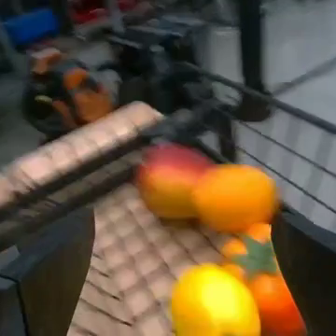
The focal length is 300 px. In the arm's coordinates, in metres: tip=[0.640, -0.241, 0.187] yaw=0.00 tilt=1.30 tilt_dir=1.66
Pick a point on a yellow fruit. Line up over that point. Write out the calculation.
Yellow fruit: at (213, 299)
Going straight down, the gripper lands at: (222, 323)
Offset right in the image ~ -0.003 m
Offset up in the image ~ 0.012 m
Image right, in the arm's axes = (cos(yaw), sin(yaw)) = (cos(0.00), sin(0.00)) = (1.000, 0.000)
Image up, in the arm's axes = (-sin(yaw), cos(yaw)) = (0.000, 1.000)
Move = offset right * image right + offset up * image up = -0.003 * (1.000, 0.000) + 0.012 * (0.000, 1.000) = (-0.003, 0.012) m
New position = tip + move = (0.640, -0.241) + (-0.003, 0.012) = (0.637, -0.229) m
Length of the move = sqrt((-0.003)**2 + 0.012**2) = 0.012 m
Lined up already (within 0.02 m)? 0.012 < 0.02, so yes
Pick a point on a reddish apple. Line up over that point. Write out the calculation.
Reddish apple: at (171, 177)
Going straight down, the gripper lands at: (222, 323)
Offset right in the image ~ -0.028 m
Offset up in the image ~ 0.151 m
Image right, in the arm's axes = (cos(yaw), sin(yaw)) = (cos(0.00), sin(0.00)) = (1.000, 0.000)
Image up, in the arm's axes = (-sin(yaw), cos(yaw)) = (0.000, 1.000)
Move = offset right * image right + offset up * image up = -0.028 * (1.000, 0.000) + 0.151 * (0.000, 1.000) = (-0.028, 0.151) m
New position = tip + move = (0.640, -0.241) + (-0.028, 0.151) = (0.612, -0.090) m
Length of the move = sqrt((-0.028)**2 + 0.151**2) = 0.154 m
Lined up already (within 0.02 m)? 0.154 >= 0.02, so no
